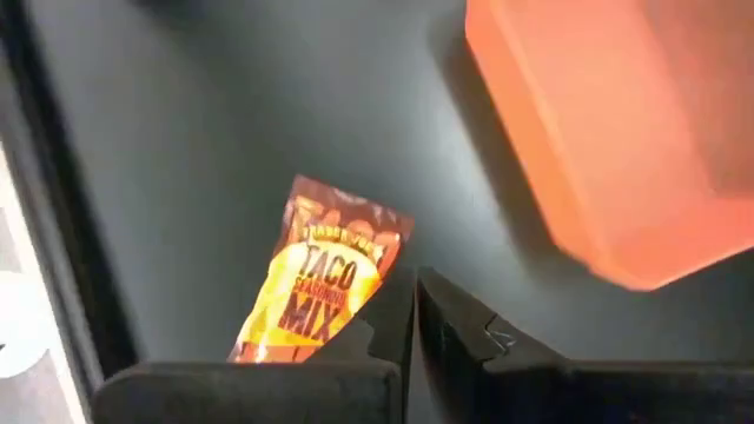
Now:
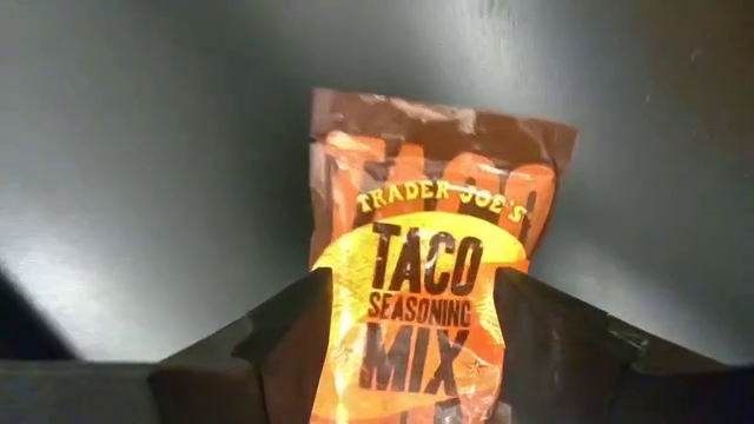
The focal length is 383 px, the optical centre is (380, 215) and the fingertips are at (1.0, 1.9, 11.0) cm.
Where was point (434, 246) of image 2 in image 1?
[334, 261]
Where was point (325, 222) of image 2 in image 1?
[284, 236]
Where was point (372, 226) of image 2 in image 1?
[306, 244]
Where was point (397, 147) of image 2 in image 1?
[328, 209]
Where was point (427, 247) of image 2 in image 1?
[330, 261]
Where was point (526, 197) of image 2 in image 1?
[383, 247]
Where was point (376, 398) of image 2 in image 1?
[284, 334]
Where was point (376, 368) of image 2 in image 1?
[289, 317]
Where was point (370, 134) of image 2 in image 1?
[317, 201]
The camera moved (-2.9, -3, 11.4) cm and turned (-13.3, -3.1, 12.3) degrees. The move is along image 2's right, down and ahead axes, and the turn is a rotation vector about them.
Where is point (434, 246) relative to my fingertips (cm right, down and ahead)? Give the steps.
In image 1: (334, 261)
Lens distortion: small
Without the rotation = (334, 261) rotated by (13.3, 3.1, -12.3) degrees = (356, 179)
Shift in x = 356 - 434 = -78 px
Pixels from centre = 356 - 380 = -24 px
Depth = (focal length · move right - pixels from centre · move ahead) / shift = (383 · (-2.9) - (-24) · 11.4) / (-78) = (-1110.7 - (-273.6)) / (-78) = -837.1 / (-78) = 10.7 cm
Right of the camera = (x - centre x) · depth / focal length = (434 - 380) · 10.7 / 383 = 1.5 cm
Down from the camera = (y - centre y) · depth / focal length = (246 - 215) · 10.7 / 383 = 0.9 cm
Offset = (right, down, depth) - fingertips = (1.5, 0.9, 10.7) - (1.0, 1.9, 11.0) = (0.5, -1.0, -0.3) cm
Between the fingers? maybe
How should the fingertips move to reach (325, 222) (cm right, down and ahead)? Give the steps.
In image 1: (284, 236)
Lens distortion: small
Without the rotation = (284, 236) rotated by (13.3, 3.1, -12.3) degrees = (302, 165)
Shift in y = 165 - 222 = -57 px
Pixels from centre = 165 - 215 = -50 px
Depth = (focal length · move down - pixels from centre · move ahead) / shift = (383 · (-3) - (-50) · 11.4) / (-57) = (-1149 - (-570)) / (-57) = -579 / (-57) = 10.2 cm
Right of the camera = (x - centre x) · depth / focal length = (325 - 380) · 10.2 / 383 = -1.5 cm
Down from the camera = (y - centre y) · depth / focal length = (222 - 215) · 10.2 / 383 = 0.2 cm
Offset = (right, down, depth) - fingertips = (-1.5, 0.2, 10.2) - (1.0, 1.9, 11.0) = (-2.5, -1.7, -0.8) cm
Between the fingers? no
